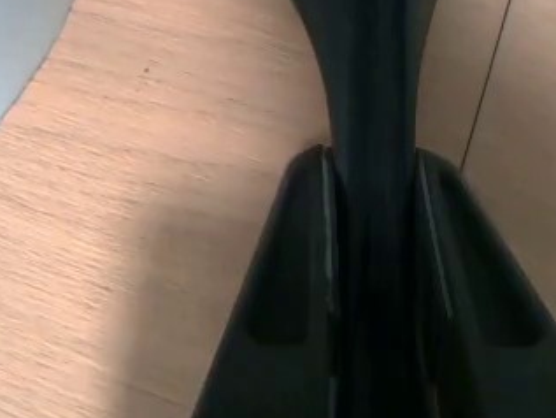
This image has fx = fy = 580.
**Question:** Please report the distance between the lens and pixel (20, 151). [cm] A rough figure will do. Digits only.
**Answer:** 16

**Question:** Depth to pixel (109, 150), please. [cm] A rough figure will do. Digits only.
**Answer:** 16

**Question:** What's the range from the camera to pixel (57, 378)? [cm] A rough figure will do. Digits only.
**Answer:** 14

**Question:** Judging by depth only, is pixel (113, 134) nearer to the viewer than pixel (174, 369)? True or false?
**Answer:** false

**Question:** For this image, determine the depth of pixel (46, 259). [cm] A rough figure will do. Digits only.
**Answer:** 15

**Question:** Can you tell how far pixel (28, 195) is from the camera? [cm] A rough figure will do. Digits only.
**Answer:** 15

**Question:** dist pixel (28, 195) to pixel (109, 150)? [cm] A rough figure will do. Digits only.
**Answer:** 2

